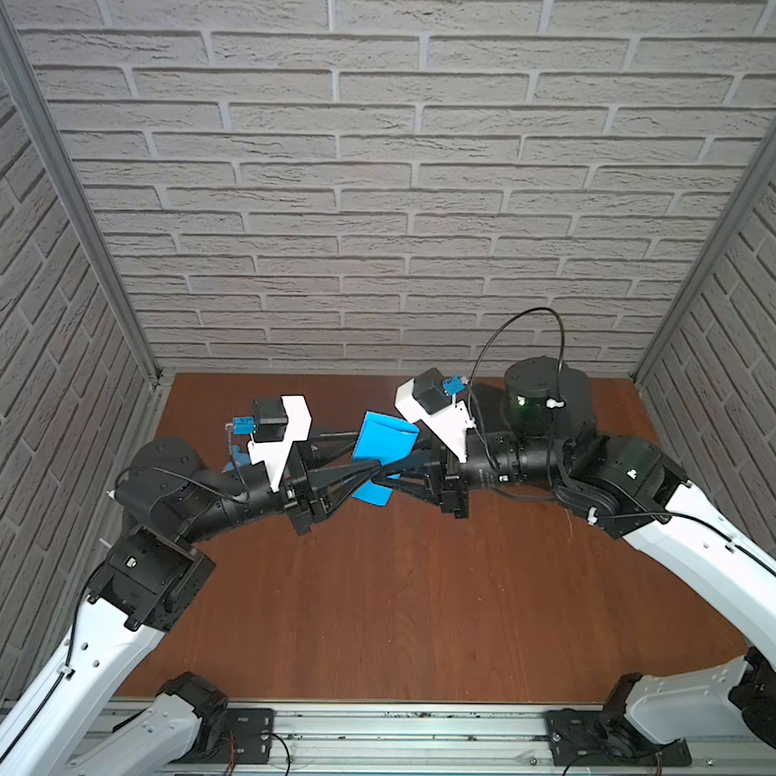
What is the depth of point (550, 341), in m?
1.19
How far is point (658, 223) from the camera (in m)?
0.97
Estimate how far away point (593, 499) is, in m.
0.43
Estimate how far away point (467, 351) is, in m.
1.22
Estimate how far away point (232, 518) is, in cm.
49.1
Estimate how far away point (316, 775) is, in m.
0.72
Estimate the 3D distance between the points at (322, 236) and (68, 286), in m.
0.47
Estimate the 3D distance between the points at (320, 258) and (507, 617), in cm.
75.9
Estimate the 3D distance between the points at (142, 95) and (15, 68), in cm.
17.3
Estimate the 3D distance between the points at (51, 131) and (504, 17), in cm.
72.3
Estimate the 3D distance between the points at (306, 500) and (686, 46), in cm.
86.4
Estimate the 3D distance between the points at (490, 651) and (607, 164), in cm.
85.2
